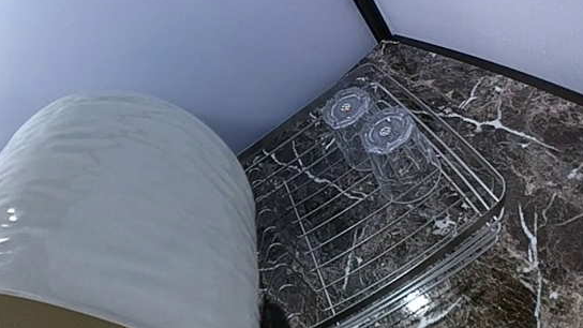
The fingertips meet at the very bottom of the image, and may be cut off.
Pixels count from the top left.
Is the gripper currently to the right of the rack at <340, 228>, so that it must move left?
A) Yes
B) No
B)
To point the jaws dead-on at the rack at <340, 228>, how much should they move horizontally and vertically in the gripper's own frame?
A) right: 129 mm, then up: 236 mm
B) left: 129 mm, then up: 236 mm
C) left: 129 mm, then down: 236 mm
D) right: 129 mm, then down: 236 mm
D)
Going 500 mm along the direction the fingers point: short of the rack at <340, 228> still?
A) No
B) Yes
A)
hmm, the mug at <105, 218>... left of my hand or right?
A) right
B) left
B)
